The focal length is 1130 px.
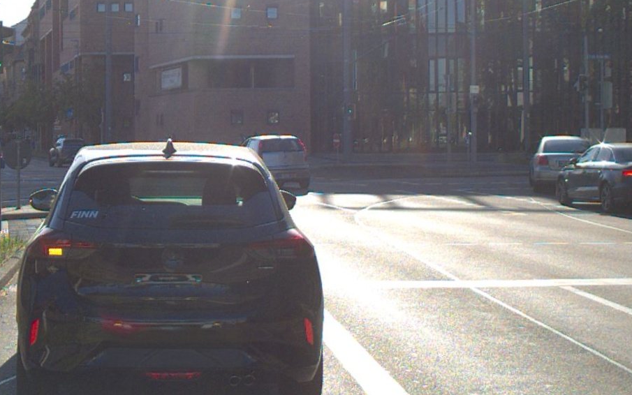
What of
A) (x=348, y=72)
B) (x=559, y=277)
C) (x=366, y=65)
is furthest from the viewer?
(x=366, y=65)

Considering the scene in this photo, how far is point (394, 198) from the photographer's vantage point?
27.3 m

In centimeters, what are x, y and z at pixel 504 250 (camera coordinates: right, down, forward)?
(251, 66, 1561)

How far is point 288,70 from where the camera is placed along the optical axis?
251 ft

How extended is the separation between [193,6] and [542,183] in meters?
46.1

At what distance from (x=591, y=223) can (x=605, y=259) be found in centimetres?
627

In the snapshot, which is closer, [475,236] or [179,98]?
[475,236]

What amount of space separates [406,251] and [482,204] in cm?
1099

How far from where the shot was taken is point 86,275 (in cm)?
568

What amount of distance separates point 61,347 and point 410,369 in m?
2.75

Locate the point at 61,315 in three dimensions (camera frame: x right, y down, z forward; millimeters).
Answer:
(-1293, 573, 5677)

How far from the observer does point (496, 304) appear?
10669 mm

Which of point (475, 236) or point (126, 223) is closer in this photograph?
point (126, 223)

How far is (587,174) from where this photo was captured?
25.6 meters

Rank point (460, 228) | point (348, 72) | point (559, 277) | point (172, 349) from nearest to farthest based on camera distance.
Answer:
point (172, 349)
point (559, 277)
point (460, 228)
point (348, 72)

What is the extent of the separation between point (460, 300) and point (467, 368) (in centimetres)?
319

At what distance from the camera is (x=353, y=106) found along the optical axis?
67.3 metres

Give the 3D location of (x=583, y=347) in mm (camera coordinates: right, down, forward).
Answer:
(1931, 1033, 8566)

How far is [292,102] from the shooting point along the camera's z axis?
74.8 metres

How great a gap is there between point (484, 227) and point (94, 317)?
46.2 feet

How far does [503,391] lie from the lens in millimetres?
7081

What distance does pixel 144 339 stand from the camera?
5.77 m

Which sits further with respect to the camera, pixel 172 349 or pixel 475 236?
pixel 475 236
